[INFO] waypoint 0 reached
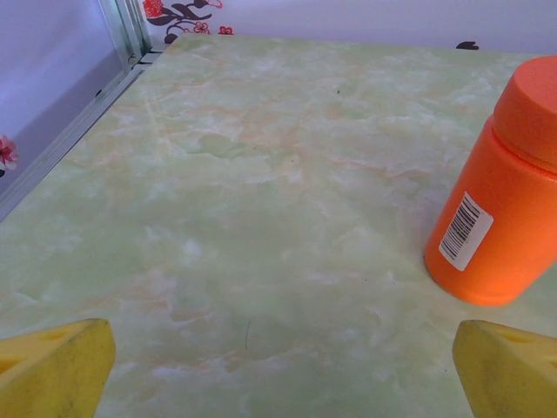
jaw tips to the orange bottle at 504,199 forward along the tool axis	4.9 cm
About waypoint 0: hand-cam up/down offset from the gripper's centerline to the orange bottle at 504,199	up by 1.2 cm
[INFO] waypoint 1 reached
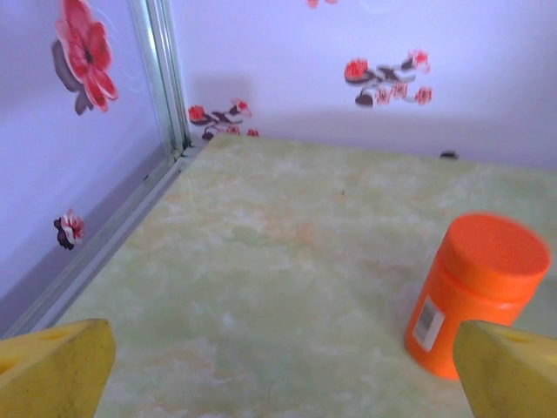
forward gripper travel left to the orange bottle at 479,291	6.9 cm
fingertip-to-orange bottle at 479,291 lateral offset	right by 10.4 cm
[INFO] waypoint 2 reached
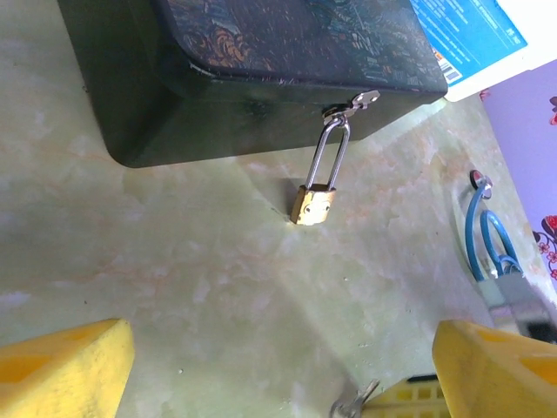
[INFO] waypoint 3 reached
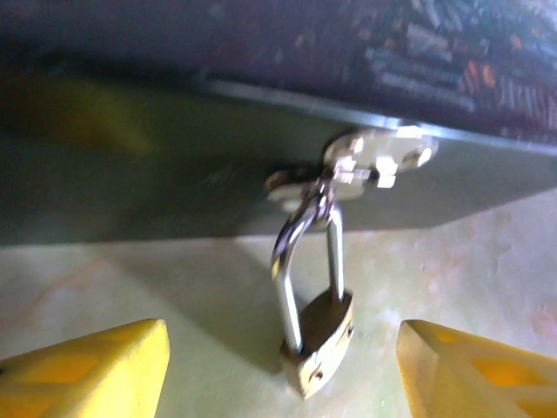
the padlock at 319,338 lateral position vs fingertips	right by 1.1 cm
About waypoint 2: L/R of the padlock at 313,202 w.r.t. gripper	right
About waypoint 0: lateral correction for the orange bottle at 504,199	right
